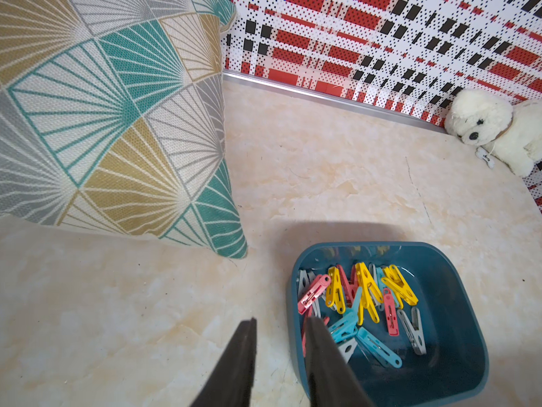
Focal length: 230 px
Q: What's the distance from my viewpoint to the toy dog at (x=500, y=129)?
A: Around 0.510 metres.
Q: What's the distance from my viewpoint to the box at (x=451, y=351)?
A: Around 0.305 metres.
Q: What's the distance from my viewpoint to the cushion at (x=92, y=122)?
A: Around 0.178 metres.
Q: What's the distance from my viewpoint to point (x=234, y=65)?
A: Around 0.508 metres.
Q: What's the distance from my viewpoint to point (x=125, y=140)?
A: Around 0.184 metres.
